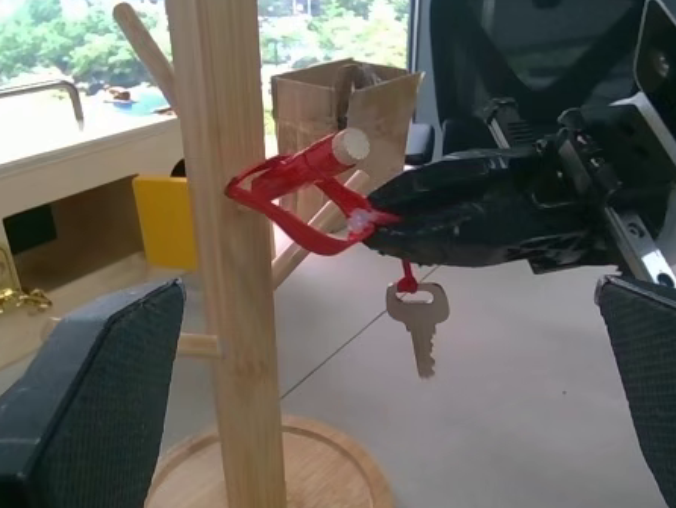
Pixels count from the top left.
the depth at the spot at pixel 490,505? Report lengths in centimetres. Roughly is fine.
Estimated at 29 centimetres.
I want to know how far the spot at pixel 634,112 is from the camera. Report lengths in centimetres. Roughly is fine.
About 21 centimetres from the camera.
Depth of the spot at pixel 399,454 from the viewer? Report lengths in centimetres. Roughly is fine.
33 centimetres from the camera.
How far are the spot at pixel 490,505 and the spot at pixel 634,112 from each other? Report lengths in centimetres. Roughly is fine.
Just about 20 centimetres.
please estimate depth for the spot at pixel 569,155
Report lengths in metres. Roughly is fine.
Close to 0.21 metres.
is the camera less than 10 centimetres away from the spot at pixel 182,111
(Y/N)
N
